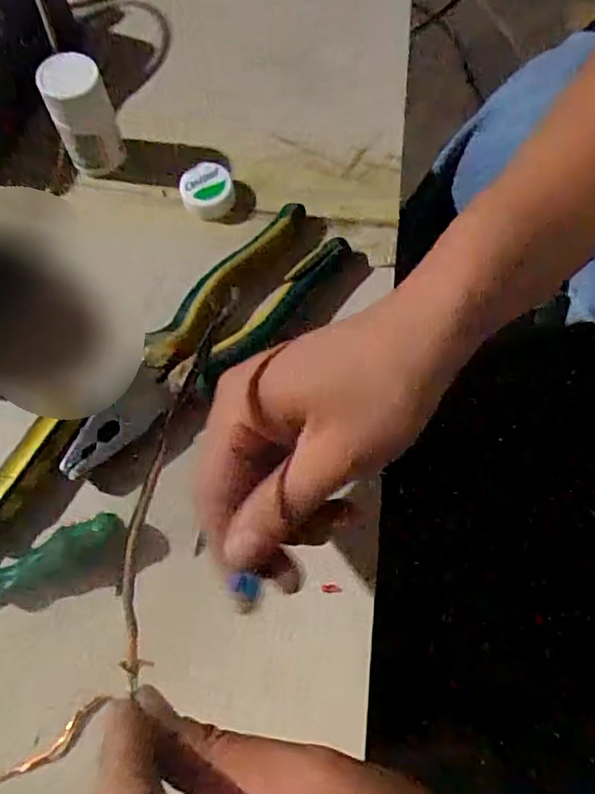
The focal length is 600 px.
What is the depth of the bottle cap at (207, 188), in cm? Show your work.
Edge pixels: (207, 161), (207, 221)
Real span across the line of sight ≈ 3.6 cm
Span in the image = 221 − 161 = 60 px
Depth = focal length × real span ÷ span in the image = 600 × 3.6 ÷ 60 = 36.0 cm
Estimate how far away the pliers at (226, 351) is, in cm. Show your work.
Edge pixels: (308, 220), (58, 470)
Real span across the line of sight ≈ 19.3 cm
Span in the image = √((308 − 58)² + (470 − 220)²) = 354 px
Depth = focal length × real span ÷ span in the image = 600 × 19.3 ÷ 354 = 32.7 cm
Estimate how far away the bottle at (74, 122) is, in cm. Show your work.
Edge pixels: (57, 53), (108, 174)
Real span across the line of sight ≈ 7.7 cm
Span in the image = √((108 − 57)² + (174 − 53)²) = 131 px
Depth = focal length × real span ÷ span in the image = 600 × 7.7 ÷ 131 = 35.3 cm
